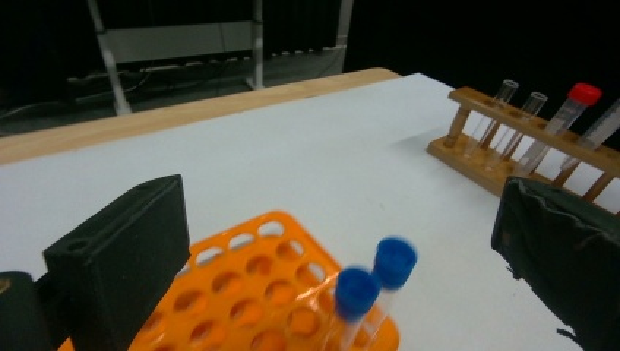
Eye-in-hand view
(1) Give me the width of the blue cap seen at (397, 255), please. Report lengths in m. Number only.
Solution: 0.015
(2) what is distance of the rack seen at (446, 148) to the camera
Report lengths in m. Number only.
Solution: 0.400
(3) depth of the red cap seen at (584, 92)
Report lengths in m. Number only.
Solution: 0.277
